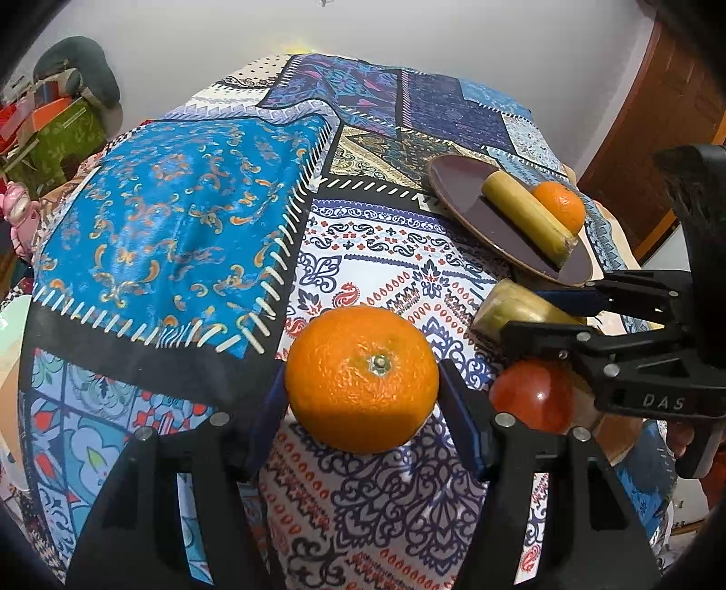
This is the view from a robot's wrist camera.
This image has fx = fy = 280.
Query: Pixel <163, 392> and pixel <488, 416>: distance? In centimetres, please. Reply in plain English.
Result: The vector from pixel <163, 392> to pixel <488, 416> has a length of 15.4 centimetres.
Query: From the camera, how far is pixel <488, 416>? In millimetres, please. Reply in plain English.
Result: Pixel <488, 416> sits 77 millimetres from the camera.
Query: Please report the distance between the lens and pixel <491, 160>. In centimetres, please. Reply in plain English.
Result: Pixel <491, 160> is at a depth of 35.4 centimetres.
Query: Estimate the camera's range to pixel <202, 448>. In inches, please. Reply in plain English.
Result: Pixel <202, 448> appears at a camera distance of 2.3 inches.
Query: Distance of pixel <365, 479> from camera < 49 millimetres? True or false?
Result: False
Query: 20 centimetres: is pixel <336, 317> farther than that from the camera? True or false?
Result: False
